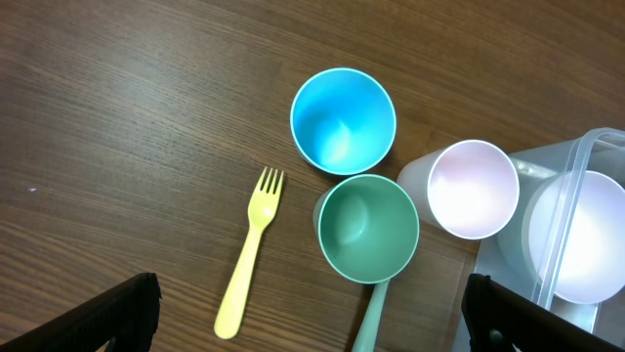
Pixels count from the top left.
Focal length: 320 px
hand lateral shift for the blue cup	right 3.0 centimetres
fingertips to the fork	20.6 centimetres
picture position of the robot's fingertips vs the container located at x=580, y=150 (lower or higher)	lower
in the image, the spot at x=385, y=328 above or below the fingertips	below
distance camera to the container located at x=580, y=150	23.8 centimetres
